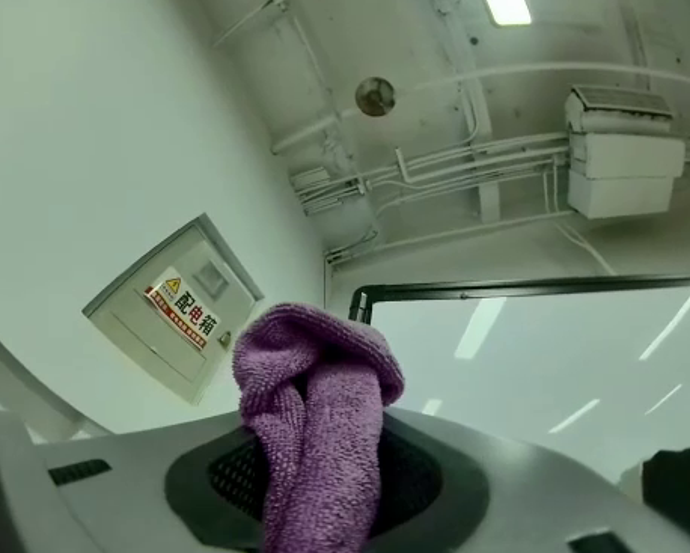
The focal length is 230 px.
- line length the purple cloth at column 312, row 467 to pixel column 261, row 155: 149 cm
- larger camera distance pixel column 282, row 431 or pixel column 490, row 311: pixel column 490, row 311
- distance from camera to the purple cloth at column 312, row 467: 5 cm
